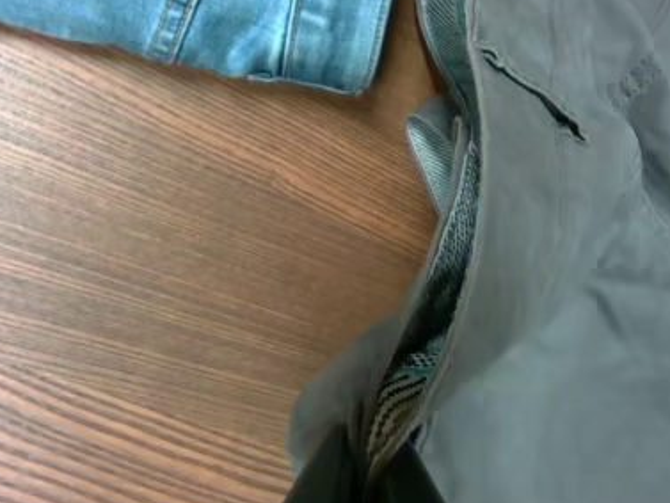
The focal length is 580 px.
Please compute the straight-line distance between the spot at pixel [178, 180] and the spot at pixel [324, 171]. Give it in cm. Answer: Roughly 7.0 centimetres.
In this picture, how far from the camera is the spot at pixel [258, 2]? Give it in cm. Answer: Close to 23.1 centimetres.
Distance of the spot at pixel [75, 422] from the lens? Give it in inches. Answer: Depth: 10.6 inches.
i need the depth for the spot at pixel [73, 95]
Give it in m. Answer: Close to 0.258 metres.
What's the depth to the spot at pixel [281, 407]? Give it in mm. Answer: It's roughly 295 millimetres from the lens.
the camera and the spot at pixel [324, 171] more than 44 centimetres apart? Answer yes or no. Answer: No
